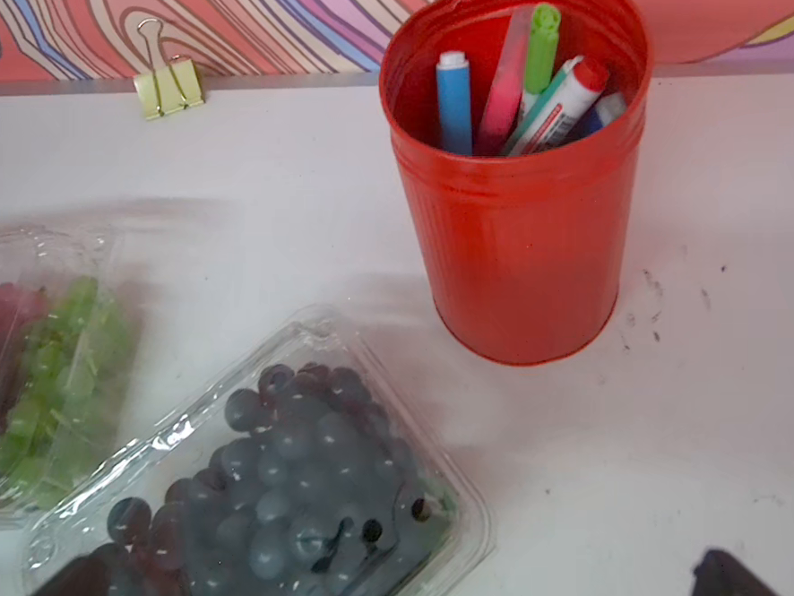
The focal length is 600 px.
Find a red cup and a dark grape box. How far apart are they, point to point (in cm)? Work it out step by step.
Red cup: at (519, 224), depth ≈ 23.9 cm
Dark grape box: at (286, 522), depth ≈ 24.6 cm
Difference across the image ≈ 14.7 cm
Depth difference = 24.6 - 23.9 = 0.7 cm
Distance = sqrt(difference across the image^2 + depth difference^2) = sqrt(14.7^2 + 0.7^2) = 14.7 cm
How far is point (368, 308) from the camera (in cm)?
36.8
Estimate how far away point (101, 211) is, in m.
0.46
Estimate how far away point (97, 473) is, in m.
0.33
